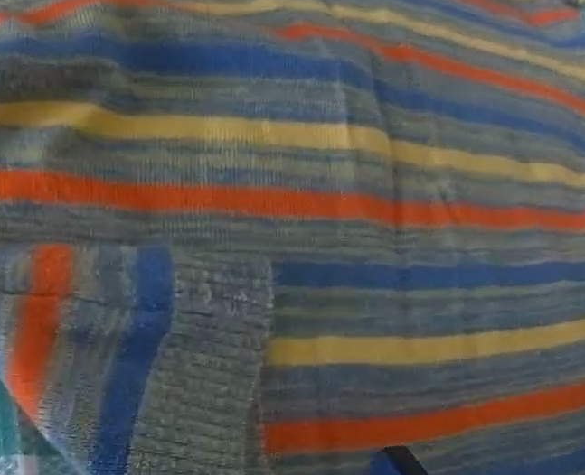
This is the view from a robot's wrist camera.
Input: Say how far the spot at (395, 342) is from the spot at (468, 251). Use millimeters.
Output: Approx. 53 millimeters
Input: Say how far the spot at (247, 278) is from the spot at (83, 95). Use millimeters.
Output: Approx. 87 millimeters
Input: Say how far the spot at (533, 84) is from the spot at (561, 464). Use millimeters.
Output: Approx. 199 millimeters
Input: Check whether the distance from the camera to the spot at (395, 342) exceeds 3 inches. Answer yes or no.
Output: Yes
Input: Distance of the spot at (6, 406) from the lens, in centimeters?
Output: Approx. 12.5 centimeters
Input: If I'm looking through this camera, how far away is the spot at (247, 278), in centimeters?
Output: Approx. 16.6 centimeters
